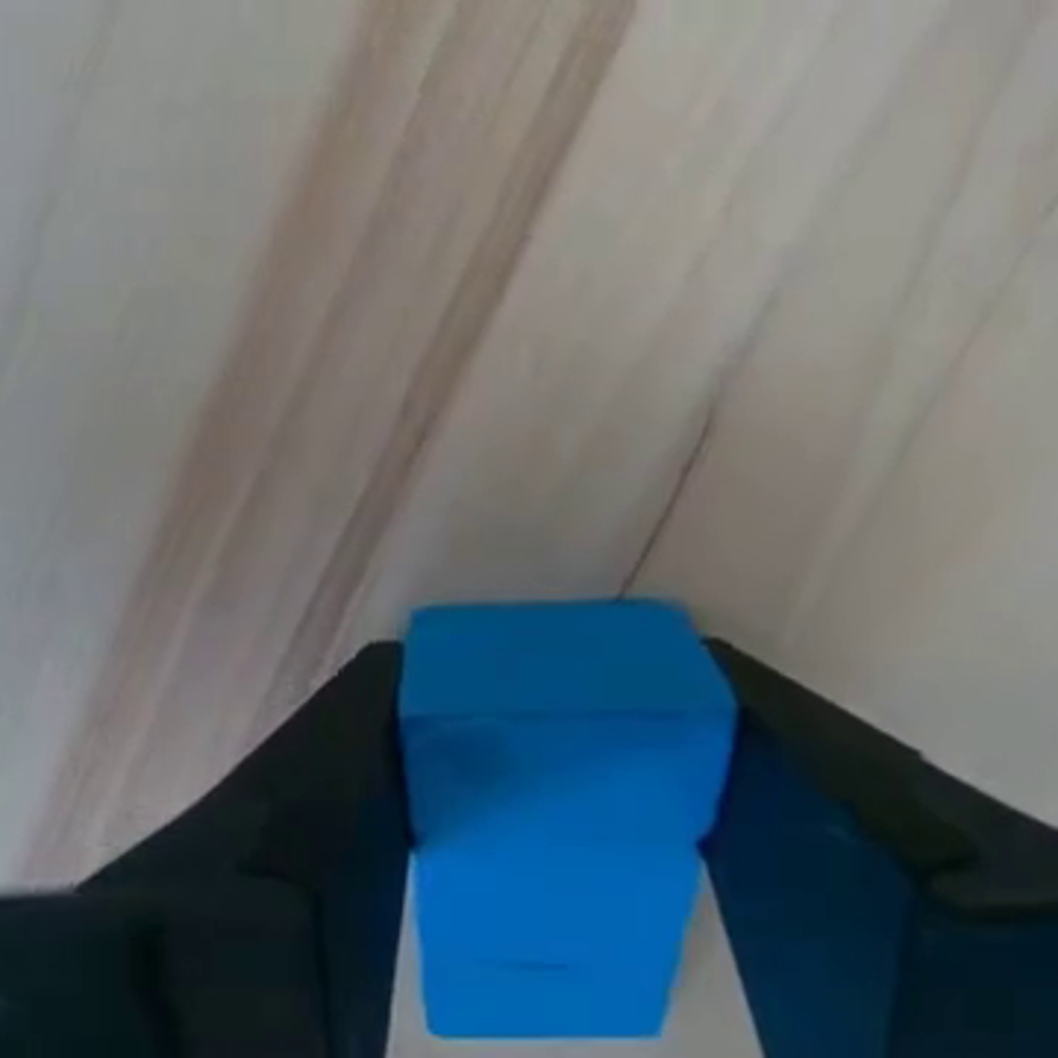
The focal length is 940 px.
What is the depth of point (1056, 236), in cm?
8.9
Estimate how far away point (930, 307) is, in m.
0.091
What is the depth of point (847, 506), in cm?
9.7
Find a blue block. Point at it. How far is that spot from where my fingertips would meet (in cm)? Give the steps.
Where the fingertips would meet: at (537, 687), depth ≈ 10.9 cm
Blue block: at (565, 794), depth ≈ 8.6 cm
Ahead = object depth - fingertip depth = 8.6 - 10.9 = -2.3 cm
Right of the fingertips ≈ 0.0 cm
Down from the fingertips ≈ 0.6 cm
Total distance = √(ahead² + right² + down²) = √((-2.3)² + 0.0² + 0.6²) = 2.4 cm
